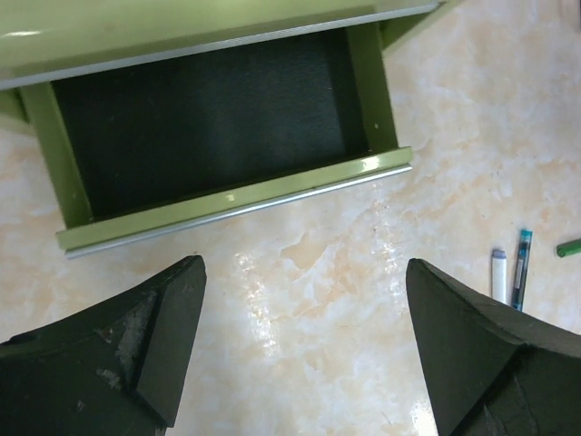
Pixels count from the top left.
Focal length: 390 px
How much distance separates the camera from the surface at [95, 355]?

7.5cm

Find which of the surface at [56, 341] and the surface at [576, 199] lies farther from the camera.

The surface at [576, 199]

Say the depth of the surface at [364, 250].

36.1cm

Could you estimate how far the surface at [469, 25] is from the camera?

36.5cm

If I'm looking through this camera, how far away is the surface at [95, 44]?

14.5cm

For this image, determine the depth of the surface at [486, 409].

8.2cm

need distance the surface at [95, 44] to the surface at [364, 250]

27.4cm

